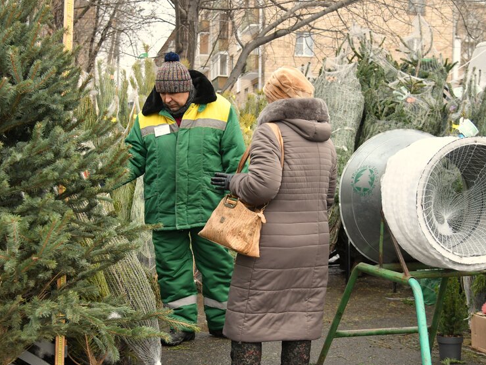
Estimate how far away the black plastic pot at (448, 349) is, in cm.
454.1
